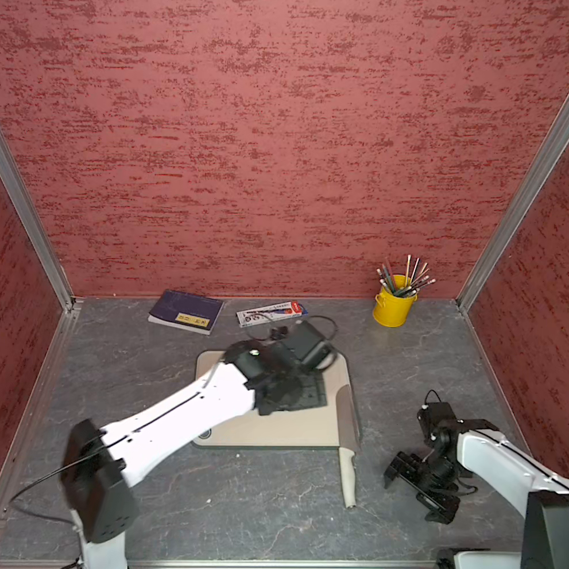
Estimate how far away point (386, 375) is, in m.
1.080
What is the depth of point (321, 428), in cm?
96.3
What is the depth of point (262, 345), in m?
0.562
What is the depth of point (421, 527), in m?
0.838
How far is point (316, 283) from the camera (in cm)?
123.4
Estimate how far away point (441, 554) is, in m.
0.699
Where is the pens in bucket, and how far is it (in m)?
(417, 275), 1.106 m
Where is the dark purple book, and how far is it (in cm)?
(189, 312), 118.4 cm
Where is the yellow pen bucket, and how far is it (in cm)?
(392, 311), 112.9 cm
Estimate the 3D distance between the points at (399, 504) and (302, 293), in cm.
64.2
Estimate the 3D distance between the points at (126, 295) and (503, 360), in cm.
107.8
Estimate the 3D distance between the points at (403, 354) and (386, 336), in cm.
7.3
